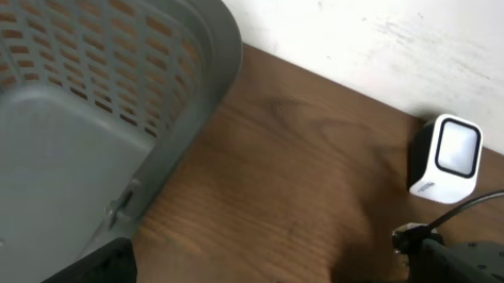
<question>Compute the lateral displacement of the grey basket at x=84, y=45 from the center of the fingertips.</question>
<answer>0.203 metres to the left</answer>
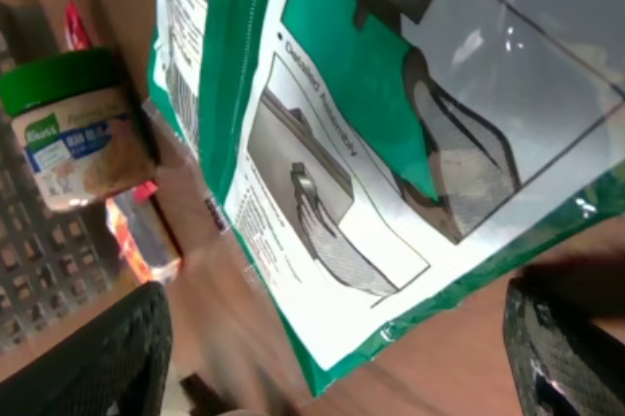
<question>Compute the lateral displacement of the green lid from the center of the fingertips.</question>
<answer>0.149 metres to the left</answer>
